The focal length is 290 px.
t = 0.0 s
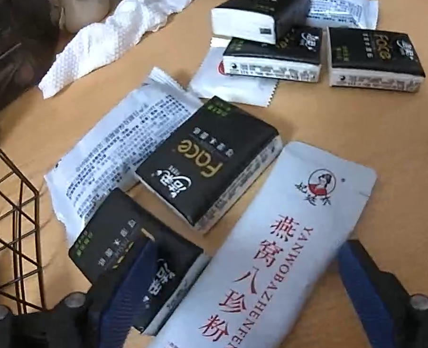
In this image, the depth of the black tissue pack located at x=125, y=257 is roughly 10.2cm.
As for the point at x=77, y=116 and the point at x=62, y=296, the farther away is the point at x=77, y=116.
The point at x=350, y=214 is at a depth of 12.4cm.
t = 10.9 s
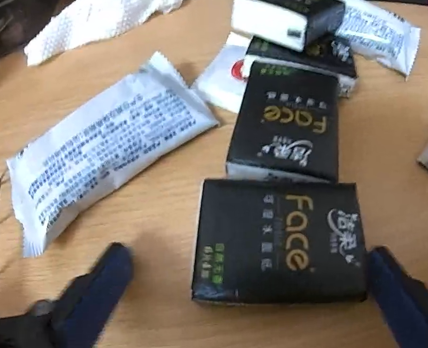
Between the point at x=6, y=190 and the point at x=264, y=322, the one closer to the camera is the point at x=264, y=322.
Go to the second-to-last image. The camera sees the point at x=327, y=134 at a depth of 15.6cm.
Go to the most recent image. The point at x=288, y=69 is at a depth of 13.7cm.
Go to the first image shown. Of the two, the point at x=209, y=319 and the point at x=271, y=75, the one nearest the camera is the point at x=209, y=319.
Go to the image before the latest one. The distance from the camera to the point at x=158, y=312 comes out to 11.1cm.
